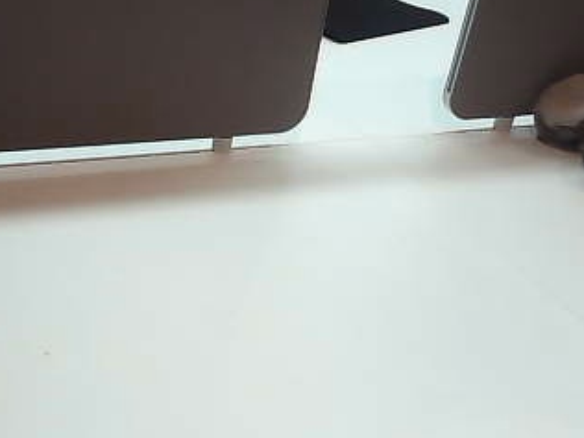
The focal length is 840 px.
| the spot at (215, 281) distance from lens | 0.745 meters |
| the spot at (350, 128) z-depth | 1.087 meters |
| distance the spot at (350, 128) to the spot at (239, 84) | 0.206 meters |
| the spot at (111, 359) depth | 0.631 meters |
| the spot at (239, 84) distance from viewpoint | 0.931 meters |
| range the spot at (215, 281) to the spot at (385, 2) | 1.003 meters |
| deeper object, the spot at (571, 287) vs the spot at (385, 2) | the spot at (385, 2) |
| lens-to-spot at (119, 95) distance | 0.872 meters |
